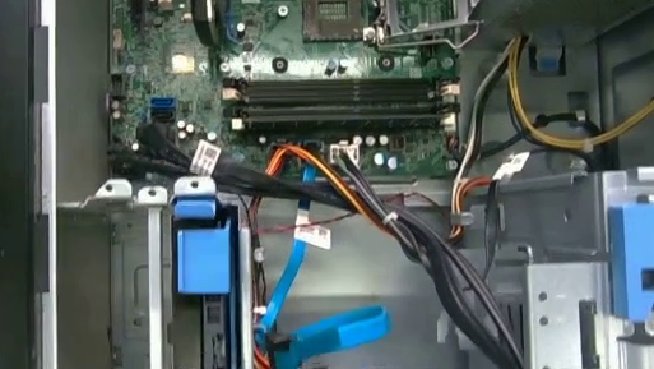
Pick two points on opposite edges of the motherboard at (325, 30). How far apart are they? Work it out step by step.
True size ≈ 23.9 cm
Edges: (112, 29), (460, 31)
Size in the image = √((460 − 112)² + (31 − 29)²) = 348 px
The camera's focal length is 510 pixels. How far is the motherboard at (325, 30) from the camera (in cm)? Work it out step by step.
Distance = focal length × true size ÷ size in the image = 510 × 23.9 ÷ 348 = 35.0 cm
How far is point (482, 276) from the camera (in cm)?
27.5
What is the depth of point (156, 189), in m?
0.212
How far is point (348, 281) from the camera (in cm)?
36.8
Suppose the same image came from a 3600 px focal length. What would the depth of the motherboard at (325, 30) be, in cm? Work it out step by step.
Distance = focal length × true size ÷ size in the image = 3600 × 23.9 ÷ 348 = 247.2 cm
